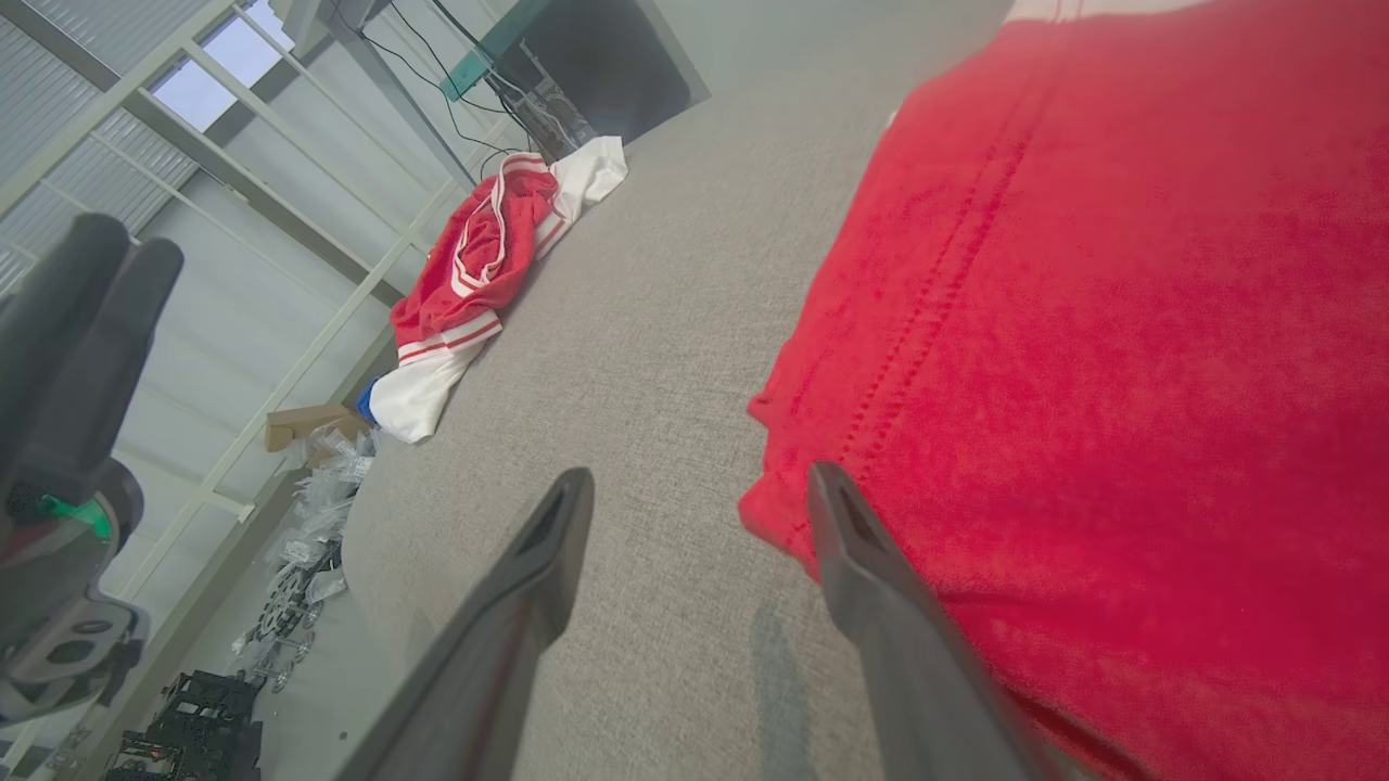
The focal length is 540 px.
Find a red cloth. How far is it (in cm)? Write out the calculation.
Pixel: (480, 258)
Opposite edges: (424, 348), (543, 161)
Size in the image = sqrt((543 - 424)^2 + (348 - 161)^2) = 222 px
Real size ≈ 17.4 cm
Depth = focal length * real size / size in the image = 540 * 17.4 / 222 = 42.3 cm
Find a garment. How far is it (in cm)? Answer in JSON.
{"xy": [523, 207], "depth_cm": 41.4}
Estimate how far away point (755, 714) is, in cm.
12.8
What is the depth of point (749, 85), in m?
0.36
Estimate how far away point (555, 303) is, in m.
0.34
